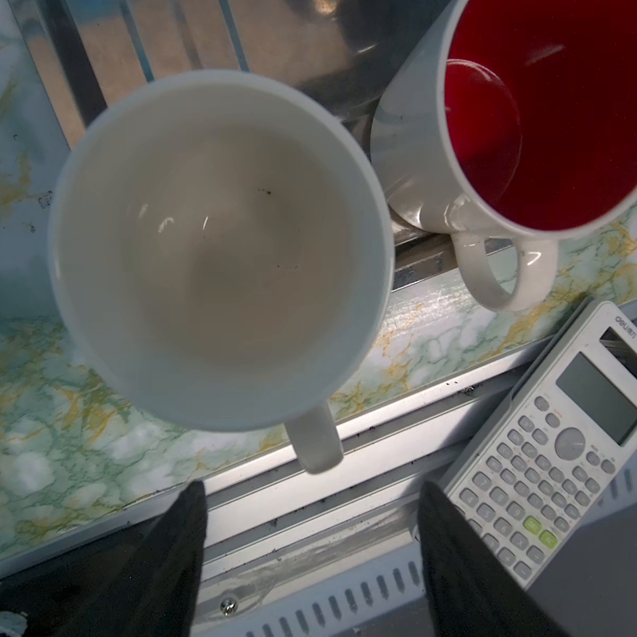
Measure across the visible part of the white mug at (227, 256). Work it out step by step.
Actual size ≈ 8.2 cm
Edges: (52, 204), (386, 304)
Apparent size = √((386 − 52)² + (304 − 204)²) = 349 px
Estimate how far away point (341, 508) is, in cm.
21.9
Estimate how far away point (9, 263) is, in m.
0.182
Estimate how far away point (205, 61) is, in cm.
17.3
